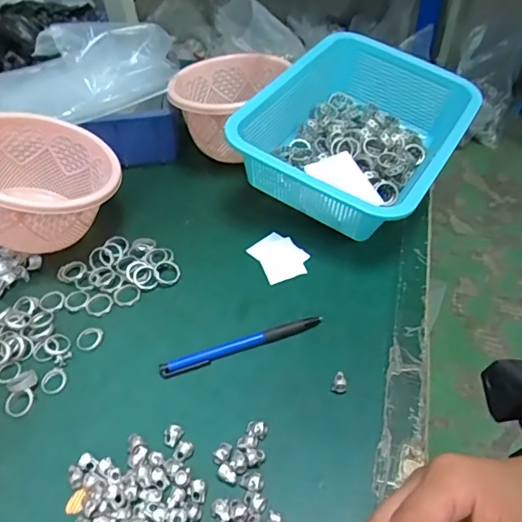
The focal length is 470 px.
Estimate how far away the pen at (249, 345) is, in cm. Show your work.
Opposite edges: (159, 373), (322, 319)
Actual span parallel to the image plane ~ 14.2 cm
Apparent span = sqrt((322 - 159)**2 + (373 - 319)**2) = 172 px
Depth = focal length * actual span / apparent span = 470 * 14.2 / 172 = 38.8 cm
